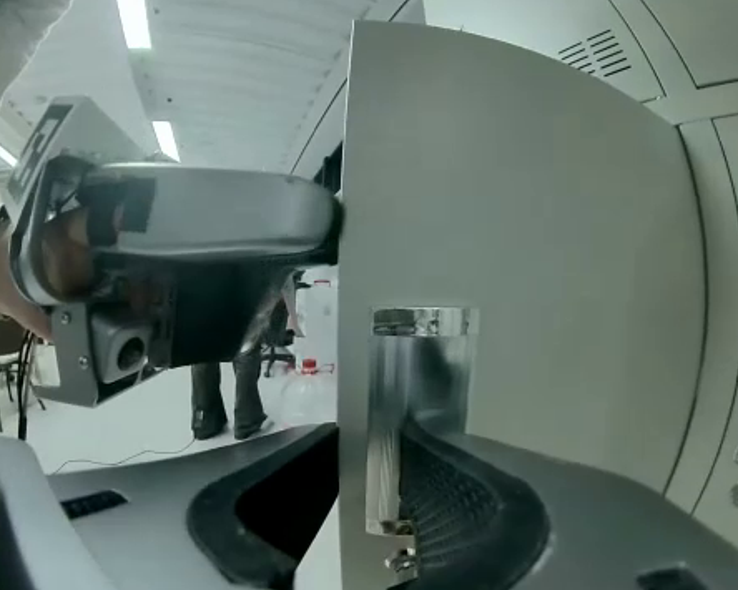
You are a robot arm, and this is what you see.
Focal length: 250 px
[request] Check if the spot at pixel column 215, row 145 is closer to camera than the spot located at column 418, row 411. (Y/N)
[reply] N.
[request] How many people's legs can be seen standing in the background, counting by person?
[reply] One person's legs can be seen standing in the background.
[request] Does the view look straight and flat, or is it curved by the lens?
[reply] Curved by a wide-angle lens.
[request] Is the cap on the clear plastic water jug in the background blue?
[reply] No, it's red.
